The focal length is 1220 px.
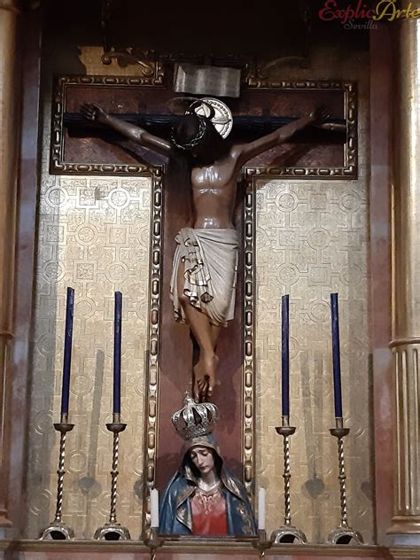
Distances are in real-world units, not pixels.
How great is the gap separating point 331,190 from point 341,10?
0.81 meters

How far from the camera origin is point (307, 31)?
558 centimetres

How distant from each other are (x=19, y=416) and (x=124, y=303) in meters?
0.70

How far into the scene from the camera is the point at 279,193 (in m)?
5.49

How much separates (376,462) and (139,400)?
104 cm

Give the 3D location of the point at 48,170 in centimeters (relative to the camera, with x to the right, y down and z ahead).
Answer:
(-72, -49, 547)

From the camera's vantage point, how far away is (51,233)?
17.7ft

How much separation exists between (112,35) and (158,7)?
0.82ft

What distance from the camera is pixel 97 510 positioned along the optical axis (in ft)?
16.8

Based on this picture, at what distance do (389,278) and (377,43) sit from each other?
106cm

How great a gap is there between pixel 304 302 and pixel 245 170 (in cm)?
66

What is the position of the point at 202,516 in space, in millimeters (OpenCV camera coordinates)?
(-30, 926, 4801)

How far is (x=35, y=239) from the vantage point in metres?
5.36

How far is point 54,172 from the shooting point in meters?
5.46

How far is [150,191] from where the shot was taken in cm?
547

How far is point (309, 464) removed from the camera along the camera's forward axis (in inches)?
204

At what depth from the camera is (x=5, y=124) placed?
495 centimetres

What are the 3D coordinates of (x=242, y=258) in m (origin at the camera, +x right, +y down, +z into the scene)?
(0.14, -0.10, 5.40)
